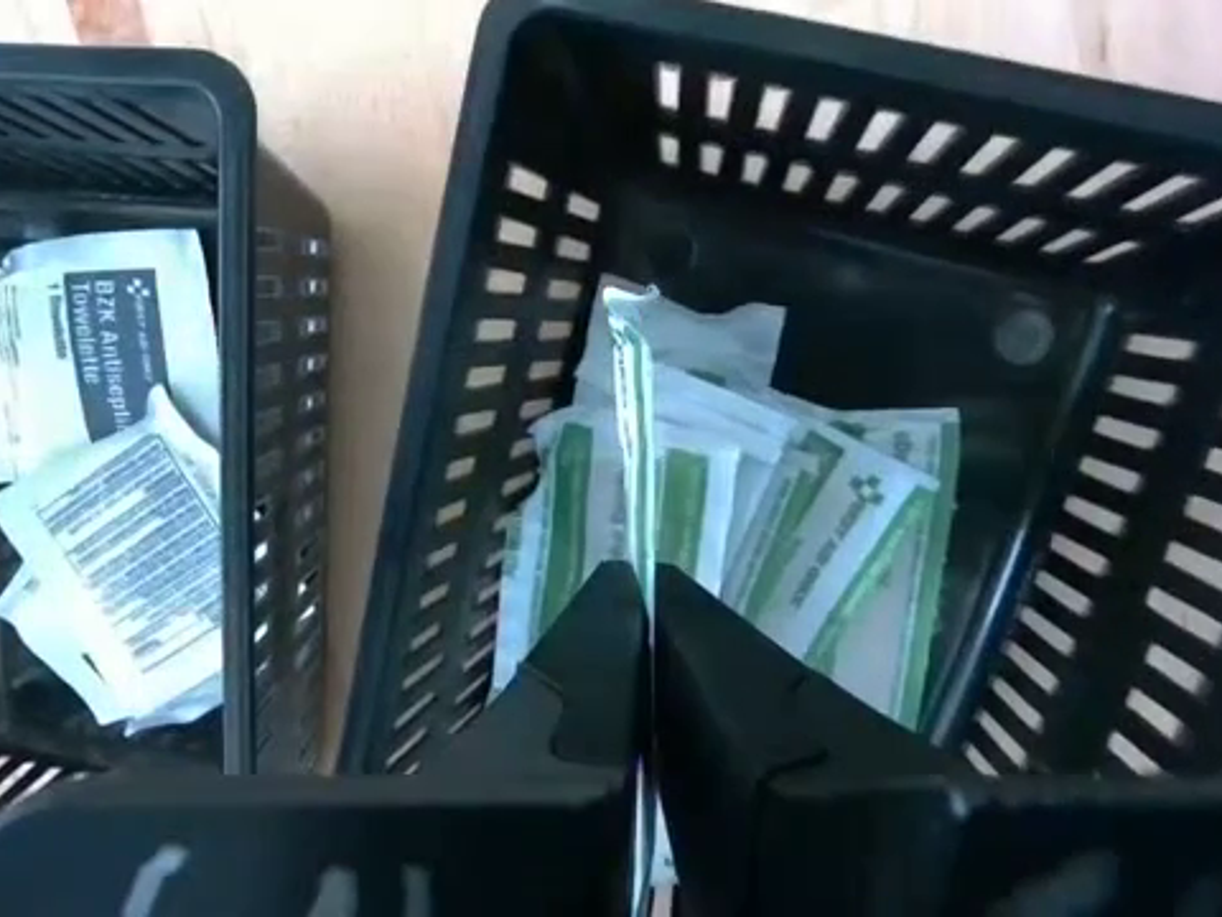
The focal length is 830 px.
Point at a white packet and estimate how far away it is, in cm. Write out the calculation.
Pixel: (90, 329)
Edge pixels: (73, 238), (107, 434)
Apparent span = √((107 − 73)² + (434 − 238)²) = 199 px
Real span ≈ 4.0 cm
Depth = focal length × real span ÷ apparent span = 830 × 4.0 ÷ 199 = 16.7 cm
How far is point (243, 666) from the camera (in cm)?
12.3
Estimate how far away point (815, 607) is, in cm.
14.6
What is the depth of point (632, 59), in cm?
10.3
